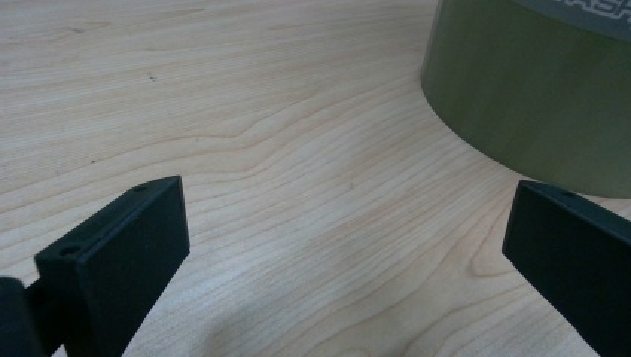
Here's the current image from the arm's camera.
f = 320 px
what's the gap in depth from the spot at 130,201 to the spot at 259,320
Around 1.5 inches deeper.
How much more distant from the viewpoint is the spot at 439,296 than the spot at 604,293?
Depth difference is 2.3 inches.
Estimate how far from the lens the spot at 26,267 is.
That's 4.6 inches.
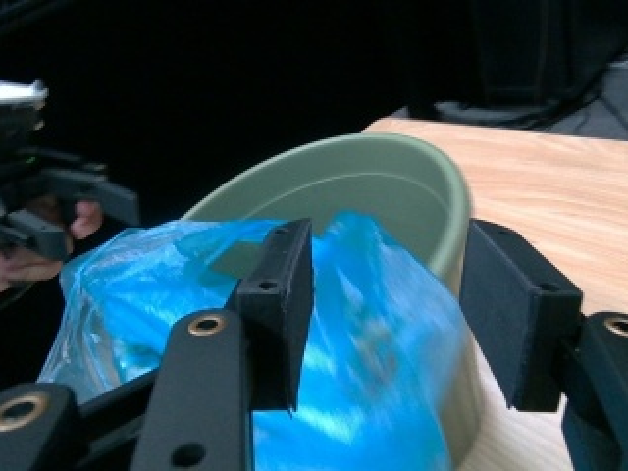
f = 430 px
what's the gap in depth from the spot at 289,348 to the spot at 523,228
Around 14.4 inches deeper.
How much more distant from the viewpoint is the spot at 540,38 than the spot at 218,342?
Depth difference is 52.2 inches.
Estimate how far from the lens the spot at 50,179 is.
That's 13.4 inches.
